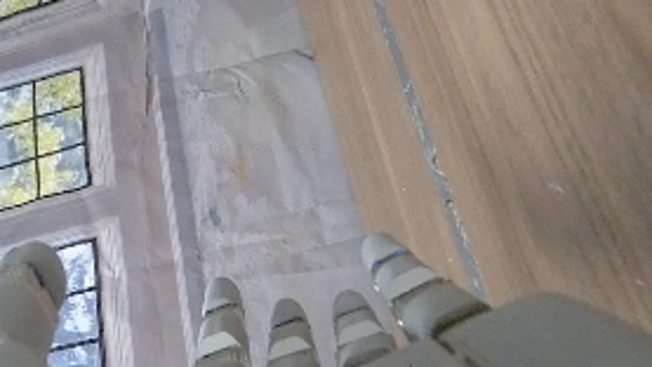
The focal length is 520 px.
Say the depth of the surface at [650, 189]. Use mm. Roughly 171 mm.
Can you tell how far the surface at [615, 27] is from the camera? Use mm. Roughly 171 mm.
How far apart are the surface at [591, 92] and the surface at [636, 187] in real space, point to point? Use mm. Roughly 30 mm.
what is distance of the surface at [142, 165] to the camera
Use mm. Roughly 600 mm.
